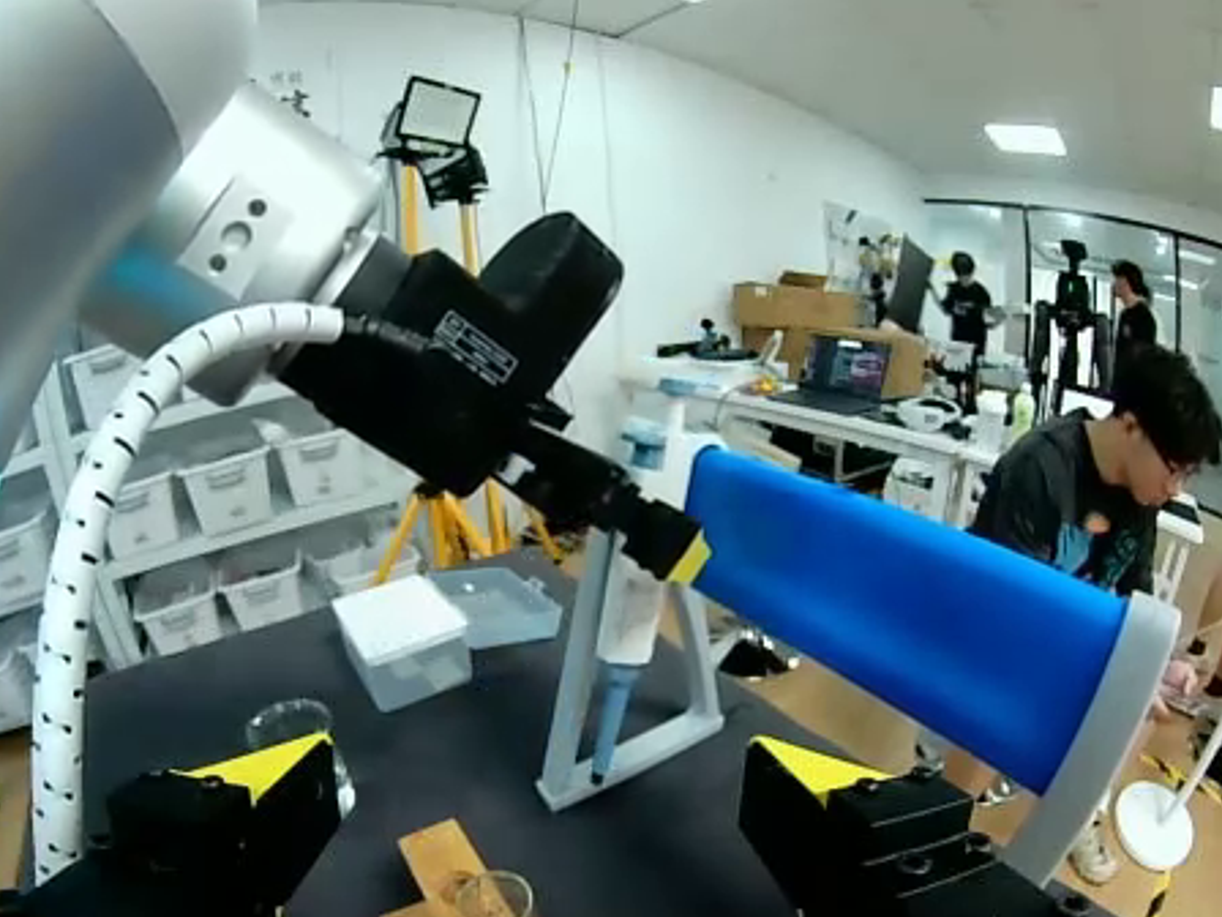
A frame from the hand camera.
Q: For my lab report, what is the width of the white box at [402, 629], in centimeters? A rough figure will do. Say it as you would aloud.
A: Twelve centimetres.
